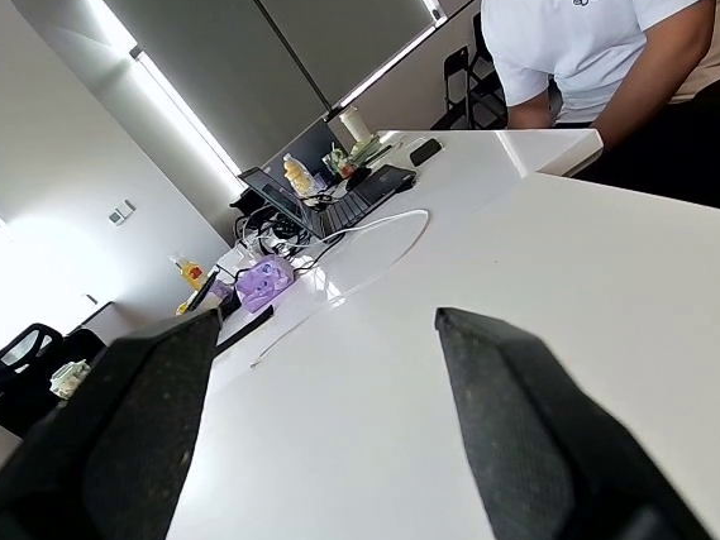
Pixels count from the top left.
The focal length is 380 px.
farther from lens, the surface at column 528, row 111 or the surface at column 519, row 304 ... The surface at column 528, row 111.
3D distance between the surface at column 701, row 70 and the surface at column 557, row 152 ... 50.9 cm.
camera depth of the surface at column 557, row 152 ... 49.0 cm.
